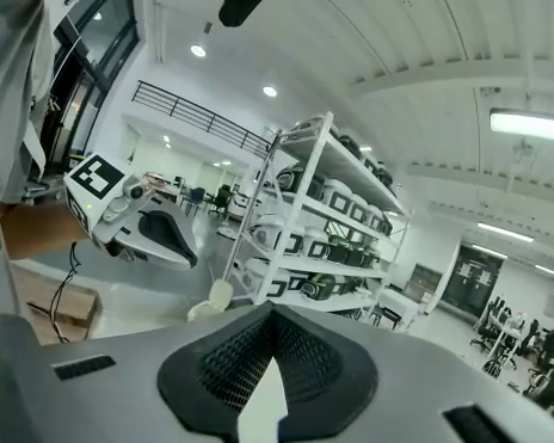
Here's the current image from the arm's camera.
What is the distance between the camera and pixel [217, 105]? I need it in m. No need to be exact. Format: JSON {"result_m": 5.9}
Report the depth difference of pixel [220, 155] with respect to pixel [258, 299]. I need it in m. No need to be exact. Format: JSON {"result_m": 5.8}
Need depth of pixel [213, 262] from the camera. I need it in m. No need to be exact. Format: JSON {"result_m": 2.5}
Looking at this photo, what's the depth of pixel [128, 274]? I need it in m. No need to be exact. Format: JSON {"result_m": 1.4}
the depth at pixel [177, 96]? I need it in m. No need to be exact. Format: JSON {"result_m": 5.1}
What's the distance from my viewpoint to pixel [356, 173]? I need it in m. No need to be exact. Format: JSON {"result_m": 1.5}
